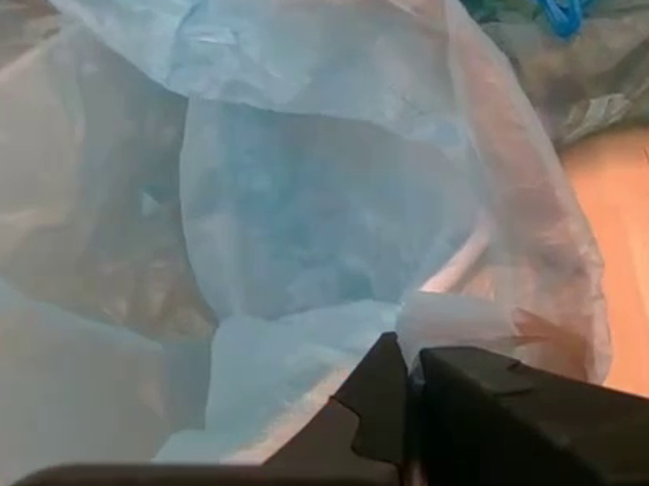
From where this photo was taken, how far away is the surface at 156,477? 3.7 cm
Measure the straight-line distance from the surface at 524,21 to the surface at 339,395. 42.4 cm
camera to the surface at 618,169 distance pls 44.0 cm
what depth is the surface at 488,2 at 44.1 cm
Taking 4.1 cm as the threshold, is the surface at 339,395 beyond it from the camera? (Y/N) Y
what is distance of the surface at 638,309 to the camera 38.7 cm
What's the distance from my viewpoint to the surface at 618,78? 40.5 cm
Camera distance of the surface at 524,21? 41.5 cm
